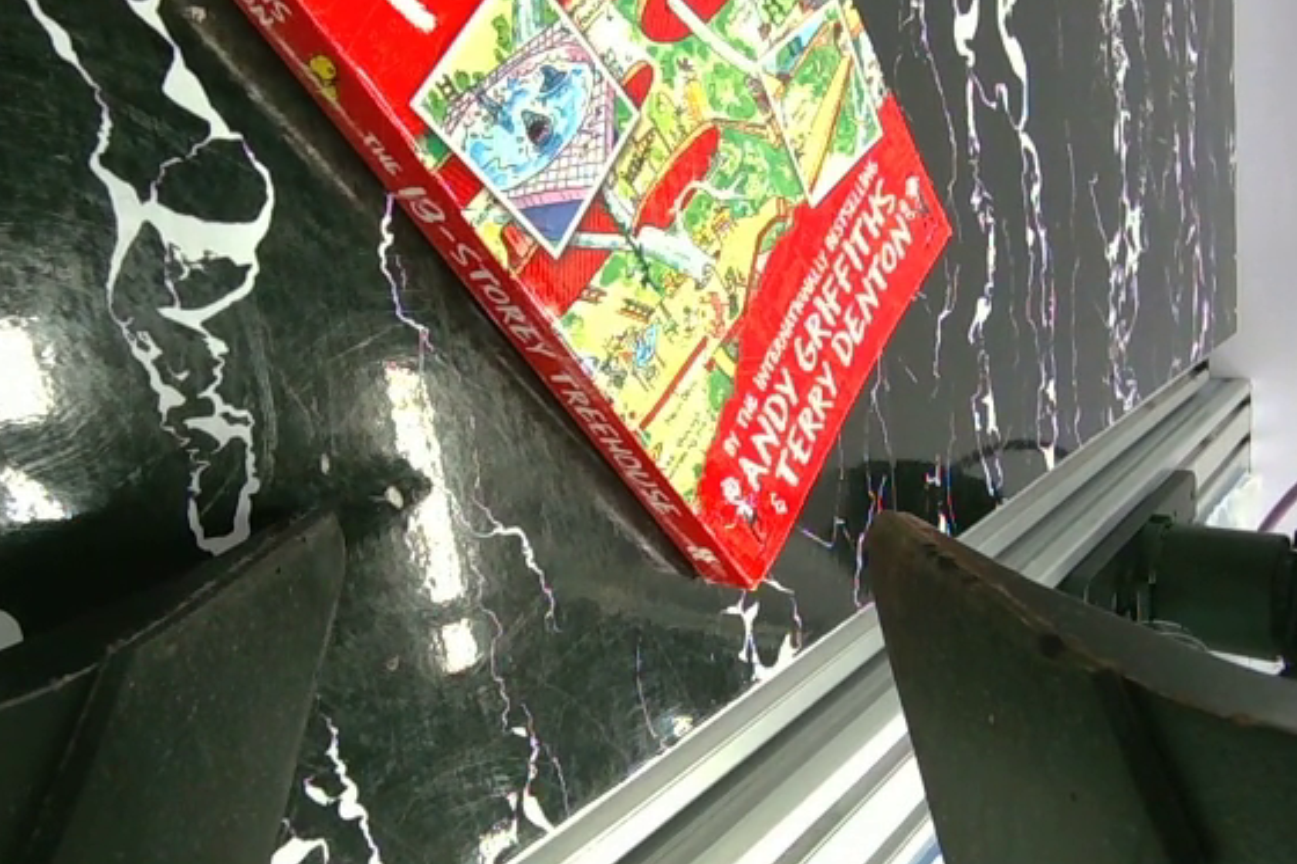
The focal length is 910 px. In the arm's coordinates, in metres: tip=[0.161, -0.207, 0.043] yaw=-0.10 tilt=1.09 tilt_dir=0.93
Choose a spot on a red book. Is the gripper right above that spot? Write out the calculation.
Red book: at (642, 158)
Where the gripper would land: (474, 517)
Error right in the picture ≈ 0.027 m
Error up in the picture ≈ 0.072 m
Picture right, in the arm's axes = (cos(yaw), sin(yaw)) = (cos(-0.10), sin(-0.10)) = (0.995, -0.100)
Picture up, in the arm's axes = (-sin(yaw), cos(yaw)) = (0.100, 0.995)
Move = error right · picture right + error up · picture up = 0.027 · (0.995, -0.100) + 0.072 · (0.100, 0.995) = (0.034, 0.069) m
New position = tip + move = (0.161, -0.207) + (0.034, 0.069) = (0.195, -0.138) m
Length of the move = √(0.034² + 0.069²) = 0.077 m
Lined up (within 0.02 m)? 0.077 ≥ 0.02, so no
